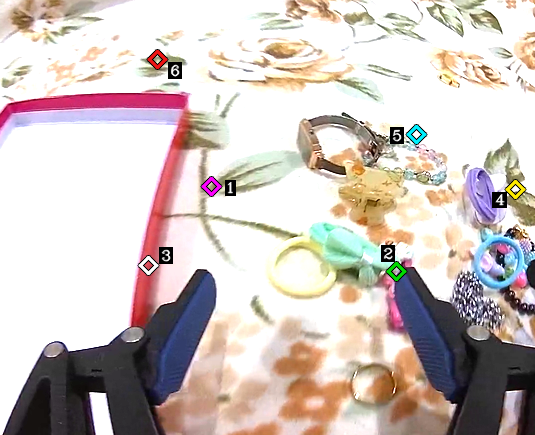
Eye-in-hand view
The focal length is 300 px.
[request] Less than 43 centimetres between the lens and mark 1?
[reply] Yep.
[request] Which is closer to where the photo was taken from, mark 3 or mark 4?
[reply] Mark 3.
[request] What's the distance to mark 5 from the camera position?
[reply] ~23.9 centimetres.
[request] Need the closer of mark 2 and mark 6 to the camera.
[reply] Mark 2.
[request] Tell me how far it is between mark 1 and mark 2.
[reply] ~13.2 centimetres.
